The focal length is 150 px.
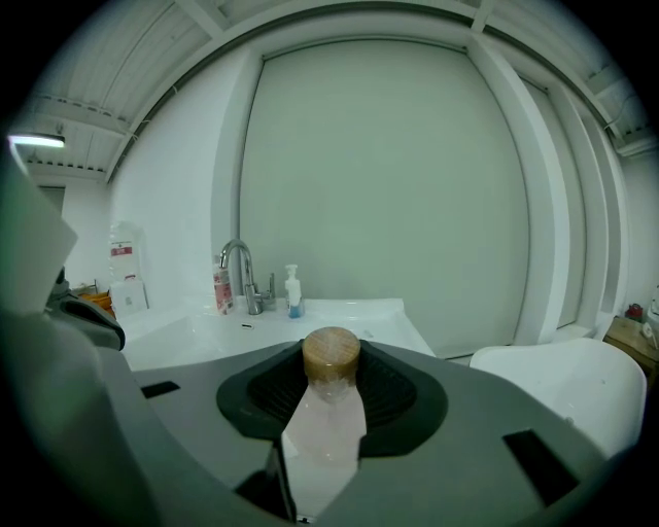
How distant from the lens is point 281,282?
2.302 ft

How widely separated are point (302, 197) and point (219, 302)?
53.9 centimetres

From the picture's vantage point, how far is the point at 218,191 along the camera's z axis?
1.965 ft

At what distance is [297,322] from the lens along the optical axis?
0.453m

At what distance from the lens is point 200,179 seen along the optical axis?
1.862 ft

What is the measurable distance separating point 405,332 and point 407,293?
28.7cm

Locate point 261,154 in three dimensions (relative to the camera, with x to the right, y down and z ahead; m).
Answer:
(-0.363, -0.565, 0.675)

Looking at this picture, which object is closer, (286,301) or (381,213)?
(286,301)

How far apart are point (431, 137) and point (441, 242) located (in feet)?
1.622

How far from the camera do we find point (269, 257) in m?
0.704

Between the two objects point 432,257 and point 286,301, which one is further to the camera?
point 432,257

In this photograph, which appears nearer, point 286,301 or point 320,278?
point 286,301

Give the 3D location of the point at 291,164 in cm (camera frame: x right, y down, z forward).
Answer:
(-18.3, -46.7, 65.1)

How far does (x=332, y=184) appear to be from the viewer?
627 mm

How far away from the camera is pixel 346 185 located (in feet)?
2.024

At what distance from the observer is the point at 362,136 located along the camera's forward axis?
1.909ft

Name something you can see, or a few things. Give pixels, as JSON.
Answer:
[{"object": "round wooden cap", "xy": [331, 352]}, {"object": "small pale pink bottle", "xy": [327, 418]}]

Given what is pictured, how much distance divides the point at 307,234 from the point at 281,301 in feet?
0.986
